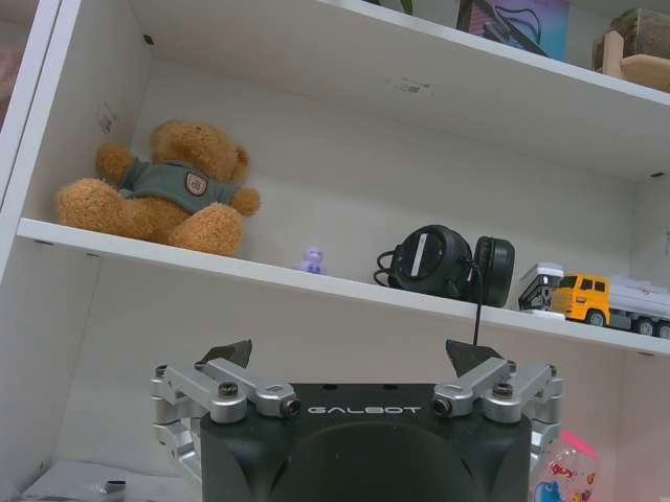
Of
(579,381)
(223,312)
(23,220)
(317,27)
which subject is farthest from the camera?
(579,381)

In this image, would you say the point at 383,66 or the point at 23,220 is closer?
the point at 23,220

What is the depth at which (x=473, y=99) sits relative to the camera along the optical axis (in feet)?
2.109

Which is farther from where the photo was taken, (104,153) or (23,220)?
(104,153)

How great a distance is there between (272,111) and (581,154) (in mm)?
572

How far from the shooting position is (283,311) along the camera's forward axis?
679 millimetres

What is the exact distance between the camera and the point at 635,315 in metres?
0.652

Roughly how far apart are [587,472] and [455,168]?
547 millimetres

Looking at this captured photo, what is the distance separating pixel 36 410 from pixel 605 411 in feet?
3.080

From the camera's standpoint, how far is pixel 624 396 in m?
0.771

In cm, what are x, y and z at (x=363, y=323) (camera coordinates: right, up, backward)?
(5.7, -12.0, -70.0)

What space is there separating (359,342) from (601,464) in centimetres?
52.3

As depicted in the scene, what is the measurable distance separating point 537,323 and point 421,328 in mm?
242

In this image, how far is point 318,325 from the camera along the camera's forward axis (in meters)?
0.687

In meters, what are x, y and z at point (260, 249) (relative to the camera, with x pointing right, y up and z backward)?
(-0.117, 0.007, -0.682)

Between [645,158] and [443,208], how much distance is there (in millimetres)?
373

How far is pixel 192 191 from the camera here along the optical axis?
55.5 cm

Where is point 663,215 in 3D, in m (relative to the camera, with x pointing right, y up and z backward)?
(0.629, 0.072, -0.767)

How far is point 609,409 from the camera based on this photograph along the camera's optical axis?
771 mm

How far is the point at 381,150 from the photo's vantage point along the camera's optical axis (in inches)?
29.07

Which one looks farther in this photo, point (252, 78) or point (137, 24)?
point (252, 78)

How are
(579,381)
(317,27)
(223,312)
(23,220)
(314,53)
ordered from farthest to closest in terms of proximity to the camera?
(579,381)
(223,312)
(314,53)
(317,27)
(23,220)

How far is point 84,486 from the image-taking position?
51.9 centimetres
